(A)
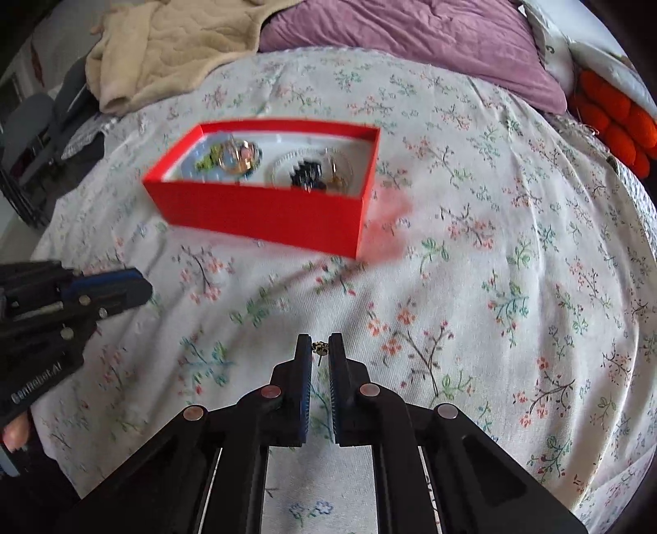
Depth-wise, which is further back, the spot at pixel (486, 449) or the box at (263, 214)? box at (263, 214)
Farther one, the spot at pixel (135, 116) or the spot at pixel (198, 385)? spot at pixel (135, 116)
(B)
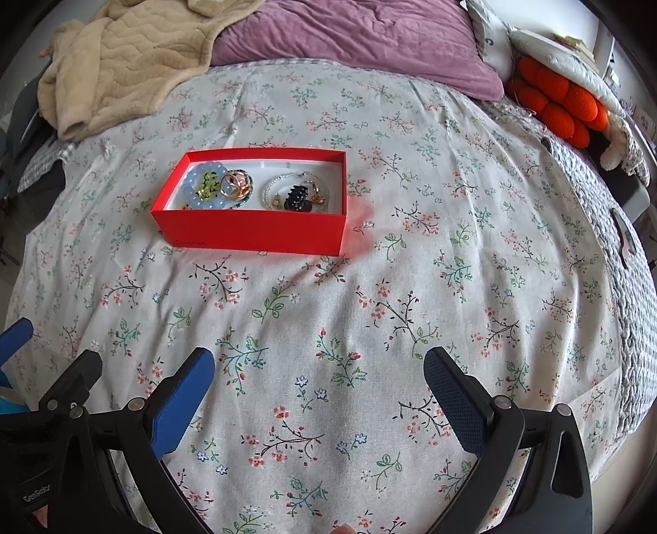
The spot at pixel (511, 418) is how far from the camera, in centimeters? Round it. 5
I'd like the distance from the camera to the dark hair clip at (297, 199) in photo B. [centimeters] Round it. 21
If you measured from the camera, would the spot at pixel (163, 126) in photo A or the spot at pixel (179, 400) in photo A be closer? spot at pixel (179, 400) in photo A
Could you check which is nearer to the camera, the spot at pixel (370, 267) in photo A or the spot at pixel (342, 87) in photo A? spot at pixel (370, 267) in photo A
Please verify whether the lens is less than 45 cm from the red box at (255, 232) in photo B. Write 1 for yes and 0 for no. 1
